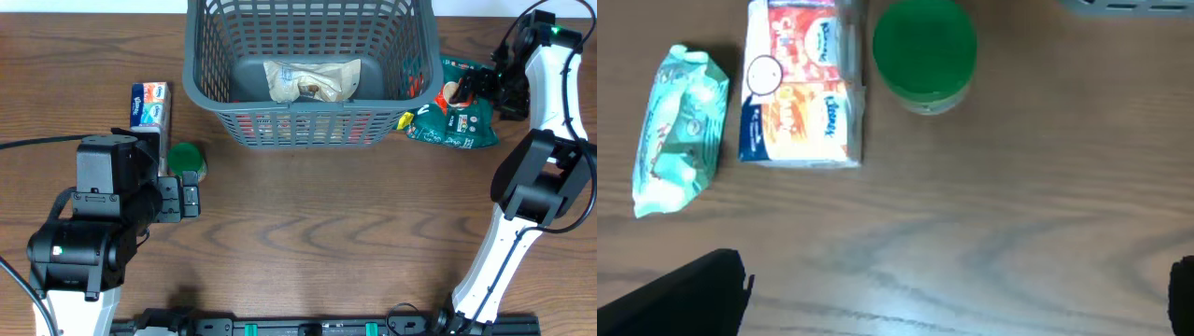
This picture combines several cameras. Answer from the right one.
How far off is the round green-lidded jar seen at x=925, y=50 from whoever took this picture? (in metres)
Looks like 0.276 m.
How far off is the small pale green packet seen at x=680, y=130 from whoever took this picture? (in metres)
Looks like 0.308 m.
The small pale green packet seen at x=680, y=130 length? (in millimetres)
My estimate is 119 mm.
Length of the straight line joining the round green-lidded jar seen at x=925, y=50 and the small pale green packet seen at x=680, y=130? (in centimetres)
They're about 18.4 cm apart.
